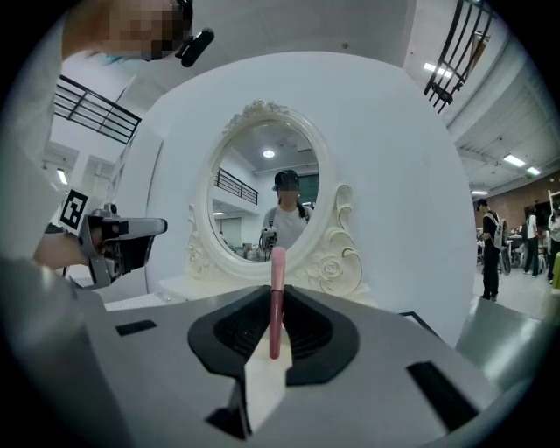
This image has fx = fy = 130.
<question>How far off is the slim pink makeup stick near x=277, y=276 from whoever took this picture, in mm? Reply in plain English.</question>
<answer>That's 104 millimetres.</answer>
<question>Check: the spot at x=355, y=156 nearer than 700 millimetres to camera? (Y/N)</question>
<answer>Y</answer>
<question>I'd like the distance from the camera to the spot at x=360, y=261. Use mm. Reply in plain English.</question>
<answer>It's about 306 millimetres away.</answer>
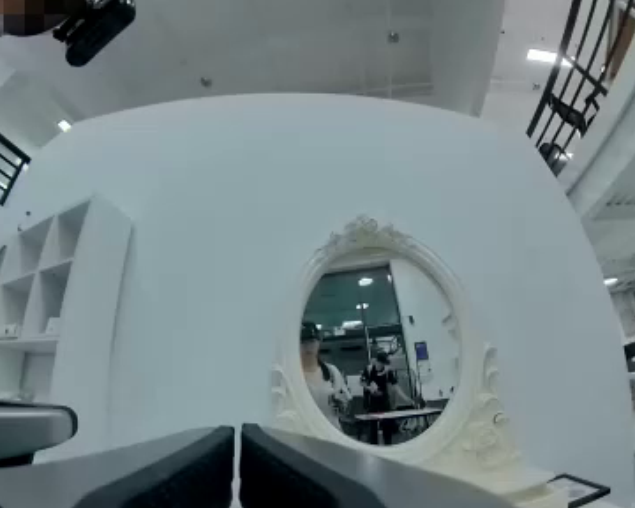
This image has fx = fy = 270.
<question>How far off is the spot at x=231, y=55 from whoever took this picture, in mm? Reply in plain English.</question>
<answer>That's 3377 millimetres.</answer>
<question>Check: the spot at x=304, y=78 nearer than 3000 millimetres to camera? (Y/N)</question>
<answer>N</answer>
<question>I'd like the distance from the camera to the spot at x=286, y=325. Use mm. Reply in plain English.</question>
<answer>It's about 753 millimetres away.</answer>
